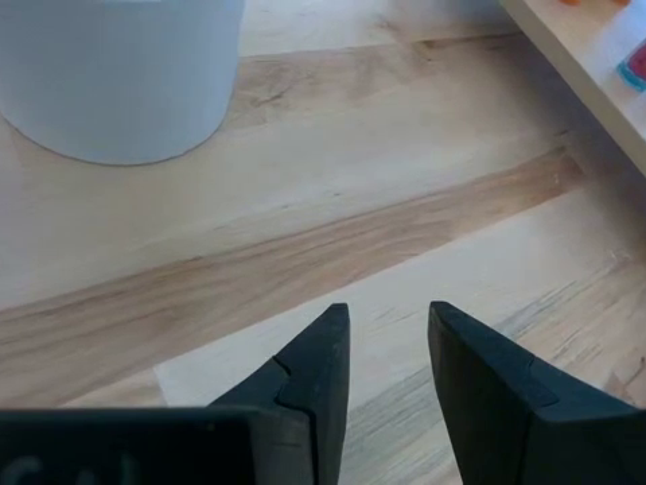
Prompt: Let me know the depth of the spot at pixel (15, 280). (Unit: cm) Number only.
Response: 14.4

Prompt: Measure the straight-line distance from the spot at pixel (419, 256) to the spot at pixel (638, 356). (Unit: cm) Number only.
Response: 12.1

Prompt: I'm wondering how far the spot at pixel (553, 315) is from the spot at pixel (357, 143). (Unit: cm) Number only.
Response: 12.4

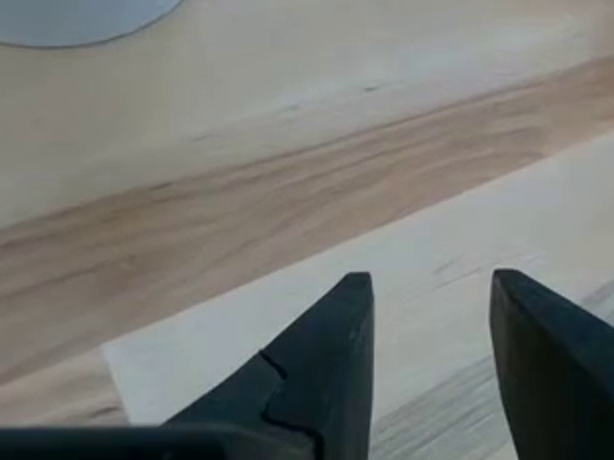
Prompt: Let me know the depth of the spot at pixel (251, 5). (Unit: cm) Number only.
Response: 19.2

Prompt: Measure the straight-line distance from the spot at pixel (103, 45) to the spot at pixel (251, 5). (Unit: cm) Number only.
Response: 4.5

Prompt: I'm wondering how far the spot at pixel (511, 395) is from the spot at pixel (457, 367). (Unit: cm) Number only.
Response: 7.2

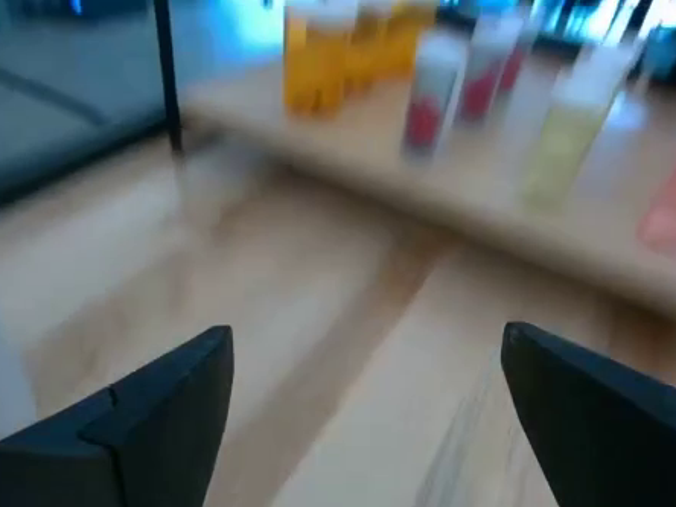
Prompt: Let me know the depth of the spot at pixel (533, 273). (Unit: cm) Number only.
Response: 28.3

Prompt: Measure the straight-line distance from the spot at pixel (424, 180) to the spot at pixel (55, 241). (Unit: cm) Number only.
Response: 20.0

Prompt: I'm wondering how far the spot at pixel (533, 273) is from the spot at pixel (646, 455). (Unit: cm) Number only.
Response: 22.9

